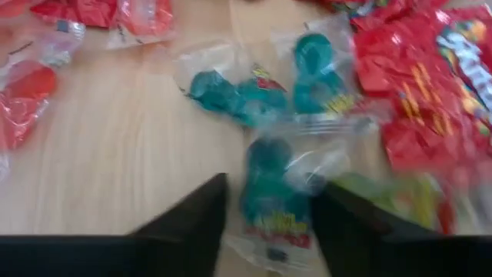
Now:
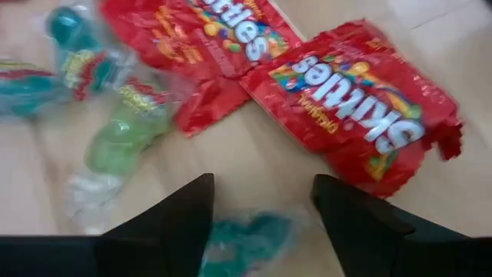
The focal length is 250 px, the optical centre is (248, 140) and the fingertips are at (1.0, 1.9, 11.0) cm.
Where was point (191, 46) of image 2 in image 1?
[443, 115]
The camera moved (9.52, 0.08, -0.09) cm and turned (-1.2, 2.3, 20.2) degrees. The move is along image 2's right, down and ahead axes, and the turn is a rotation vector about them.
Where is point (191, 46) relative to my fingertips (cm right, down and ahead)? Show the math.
In image 1: (443, 115)
Lens distortion: small
With the camera's turn undone = (443, 115) rotated by (1.2, -2.3, -20.2) degrees = (408, 48)
Shift in x = 408 - 191 = 217 px
Pixels from centre = 408 - 248 = 160 px
Depth = (focal length * move right - pixels from centre * move ahead) / shift = (250 * 9.52 - 160 * (-0.09)) / 217 = (2380 - (-14.4)) / 217 = 2394.4 / 217 = 11.0 cm
Right of the camera = (x - centre x) * depth / focal length = (191 - 248) * 11.0 / 250 = -2.5 cm
Down from the camera = (y - centre y) * depth / focal length = (46 - 140) * 11.0 / 250 = -4.1 cm
From the fingertips = (right, down, depth) - fingertips = (-2.5, -4.1, 11.0) - (1.0, 1.9, 11.0) = (-3.5, -6.0, 0.0) cm
Between the fingers? no
